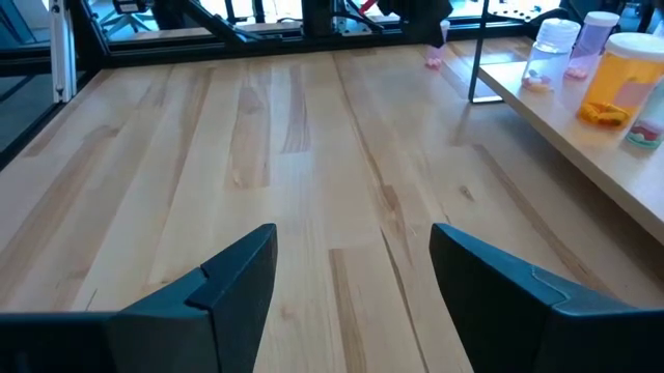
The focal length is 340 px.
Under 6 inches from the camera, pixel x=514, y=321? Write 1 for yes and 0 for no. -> 1
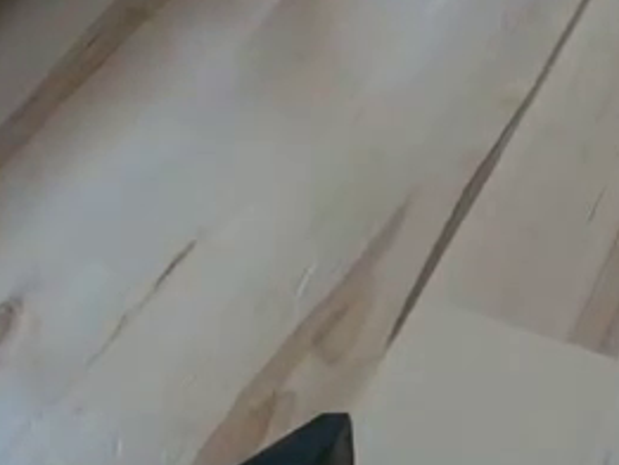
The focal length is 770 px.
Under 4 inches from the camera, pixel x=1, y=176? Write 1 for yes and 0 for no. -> 0
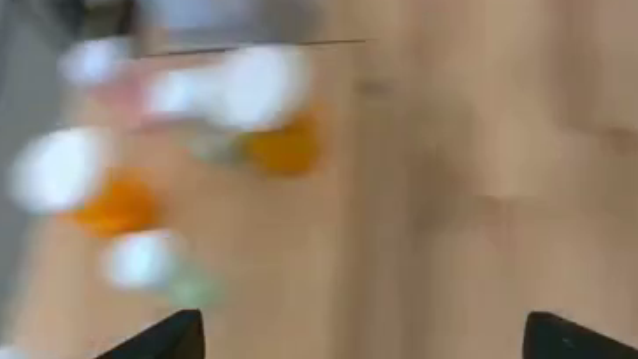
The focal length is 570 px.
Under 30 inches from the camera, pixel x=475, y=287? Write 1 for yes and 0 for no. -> 1
